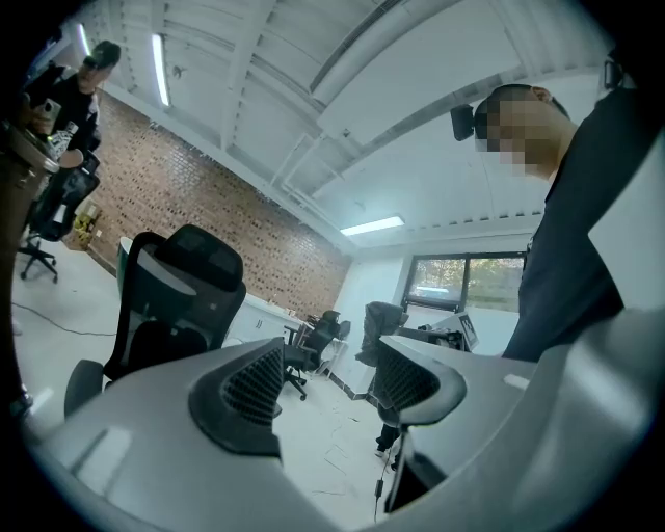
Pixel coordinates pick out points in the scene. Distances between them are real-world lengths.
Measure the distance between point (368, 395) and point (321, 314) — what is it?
73.19 inches

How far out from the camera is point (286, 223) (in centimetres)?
291.4

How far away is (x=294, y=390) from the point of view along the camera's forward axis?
173.5 cm

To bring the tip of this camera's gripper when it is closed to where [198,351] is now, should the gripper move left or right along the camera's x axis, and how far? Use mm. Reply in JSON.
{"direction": "left", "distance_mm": 578}

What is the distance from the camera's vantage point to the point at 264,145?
2.09m

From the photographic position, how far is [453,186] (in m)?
1.58

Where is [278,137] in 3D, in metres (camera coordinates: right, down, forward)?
(-0.811, -1.894, 1.873)

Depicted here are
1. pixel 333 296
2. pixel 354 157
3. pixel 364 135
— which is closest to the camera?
pixel 364 135

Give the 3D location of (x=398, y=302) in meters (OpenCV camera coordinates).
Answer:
(1.142, 0.665, 2.617)

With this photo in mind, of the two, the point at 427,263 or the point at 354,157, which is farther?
the point at 427,263

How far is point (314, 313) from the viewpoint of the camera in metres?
3.28

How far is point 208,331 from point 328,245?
3.10 metres

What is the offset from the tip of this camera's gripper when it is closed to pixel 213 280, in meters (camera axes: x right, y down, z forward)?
(-0.508, 0.008, 0.448)

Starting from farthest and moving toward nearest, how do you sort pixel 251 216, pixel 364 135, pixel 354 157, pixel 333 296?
pixel 333 296
pixel 251 216
pixel 354 157
pixel 364 135

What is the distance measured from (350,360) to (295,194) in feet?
10.16

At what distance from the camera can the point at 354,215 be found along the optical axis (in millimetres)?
2996

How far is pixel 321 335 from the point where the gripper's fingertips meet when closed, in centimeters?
216.7

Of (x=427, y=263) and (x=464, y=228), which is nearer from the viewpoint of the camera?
(x=464, y=228)

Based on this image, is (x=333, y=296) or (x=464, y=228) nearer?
(x=464, y=228)

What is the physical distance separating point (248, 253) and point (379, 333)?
2.78 meters

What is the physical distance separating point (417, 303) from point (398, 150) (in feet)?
7.58

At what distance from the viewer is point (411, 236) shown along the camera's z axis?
2734mm

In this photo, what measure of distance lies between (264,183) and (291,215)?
0.80 m

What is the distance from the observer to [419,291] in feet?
8.46

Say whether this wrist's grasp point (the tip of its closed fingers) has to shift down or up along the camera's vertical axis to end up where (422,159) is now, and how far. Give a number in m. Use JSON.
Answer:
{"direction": "up", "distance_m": 1.272}

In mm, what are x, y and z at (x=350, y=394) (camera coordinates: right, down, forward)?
(273, 2095, 2114)

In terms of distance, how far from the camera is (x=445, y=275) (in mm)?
2340
